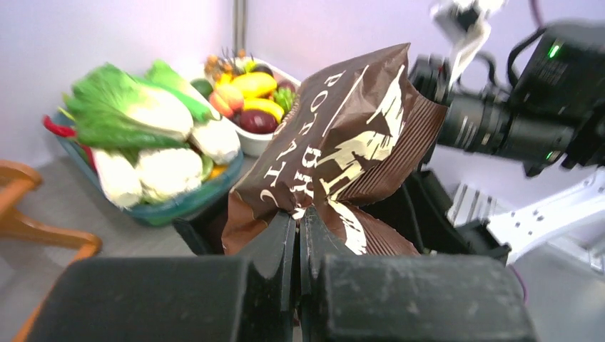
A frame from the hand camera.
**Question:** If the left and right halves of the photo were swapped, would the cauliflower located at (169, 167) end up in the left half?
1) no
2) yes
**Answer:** 1)

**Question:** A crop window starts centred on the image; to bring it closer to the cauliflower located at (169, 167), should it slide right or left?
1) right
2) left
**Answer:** 2)

